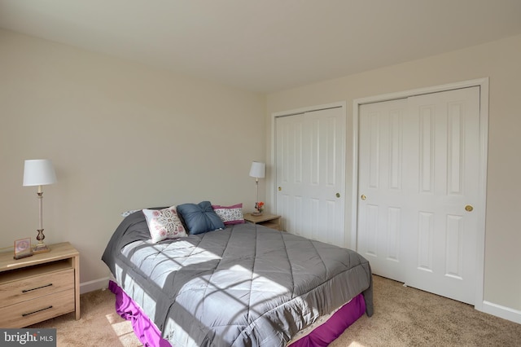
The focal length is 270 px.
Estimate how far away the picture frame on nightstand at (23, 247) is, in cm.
214.6
